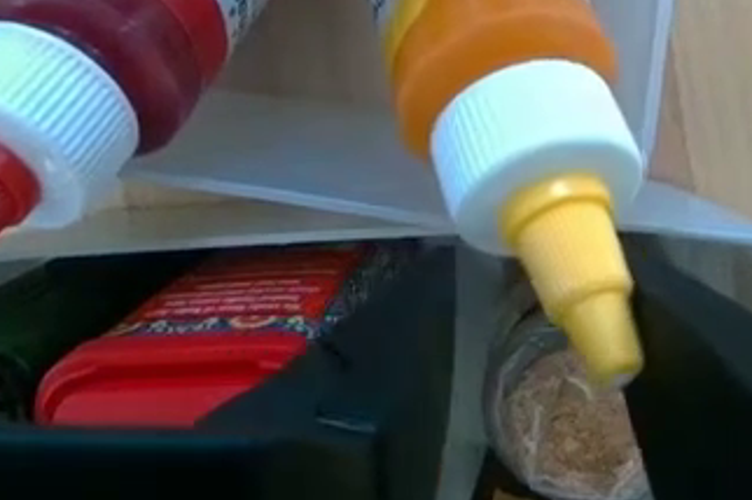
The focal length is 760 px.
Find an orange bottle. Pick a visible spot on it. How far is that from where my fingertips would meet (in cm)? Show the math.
Where the fingertips would meet: at (532, 280), depth ≈ 11.0 cm
Orange bottle: at (498, 54), depth ≈ 9.8 cm
Forward = object depth - fingertip depth = 9.8 - 11.0 = -1.2 cm
Right of the fingertips ≈ -0.5 cm
Down from the fingertips ≈ -3.1 cm
Total distance = sqrt(forward^2 + right^2 + down^2) = sqrt((-1.2)^2 + (-0.5)^2 + (-3.1)^2) = 3.4 cm
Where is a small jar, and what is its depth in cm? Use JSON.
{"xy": [561, 440], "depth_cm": 12.9}
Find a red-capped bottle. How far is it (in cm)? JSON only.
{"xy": [115, 10], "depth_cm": 10.6}
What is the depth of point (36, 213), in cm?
10.2
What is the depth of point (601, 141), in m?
0.09
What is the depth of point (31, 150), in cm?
9.7
